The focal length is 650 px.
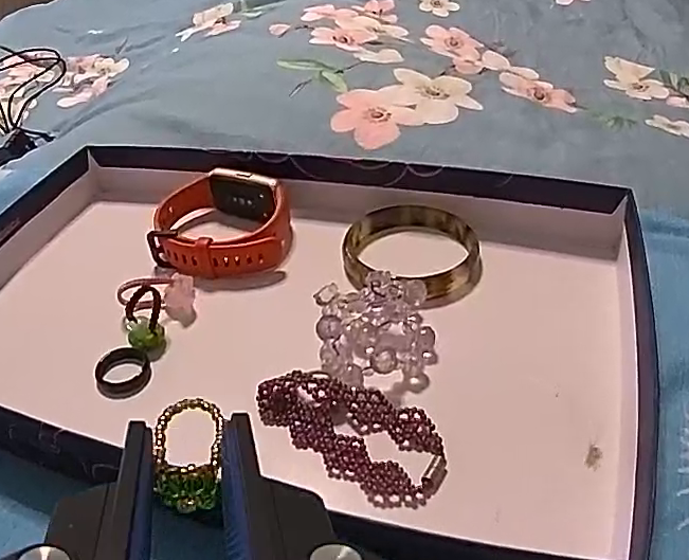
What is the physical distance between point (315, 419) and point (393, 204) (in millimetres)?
131

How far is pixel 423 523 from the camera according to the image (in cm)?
19.0

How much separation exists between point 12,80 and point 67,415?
0.89 m

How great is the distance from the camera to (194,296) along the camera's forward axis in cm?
28.2

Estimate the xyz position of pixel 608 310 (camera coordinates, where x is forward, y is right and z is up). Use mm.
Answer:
(261, 113, -13)

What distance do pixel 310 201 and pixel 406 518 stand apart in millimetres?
179

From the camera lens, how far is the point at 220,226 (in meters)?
0.33

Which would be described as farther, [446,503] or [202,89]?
[202,89]

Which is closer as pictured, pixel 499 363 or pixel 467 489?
pixel 467 489

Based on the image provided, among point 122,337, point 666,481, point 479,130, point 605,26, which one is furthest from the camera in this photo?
point 605,26

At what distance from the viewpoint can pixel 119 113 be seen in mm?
596

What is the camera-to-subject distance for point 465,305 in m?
0.27

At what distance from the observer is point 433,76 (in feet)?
2.00

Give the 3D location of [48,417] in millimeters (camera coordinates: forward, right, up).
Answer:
(228, -113, -54)

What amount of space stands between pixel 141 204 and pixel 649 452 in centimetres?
28.8

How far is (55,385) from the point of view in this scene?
0.794 feet

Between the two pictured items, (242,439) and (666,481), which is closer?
(242,439)

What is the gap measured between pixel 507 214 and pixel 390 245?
0.06m

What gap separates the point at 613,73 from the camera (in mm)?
742

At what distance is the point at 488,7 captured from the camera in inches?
35.02

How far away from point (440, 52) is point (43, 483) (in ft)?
2.11

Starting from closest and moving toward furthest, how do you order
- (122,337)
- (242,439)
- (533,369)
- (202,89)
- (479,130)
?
(242,439)
(533,369)
(122,337)
(479,130)
(202,89)

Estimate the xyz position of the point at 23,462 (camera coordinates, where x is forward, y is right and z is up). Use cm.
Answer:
(21.1, -11.5, -6.8)
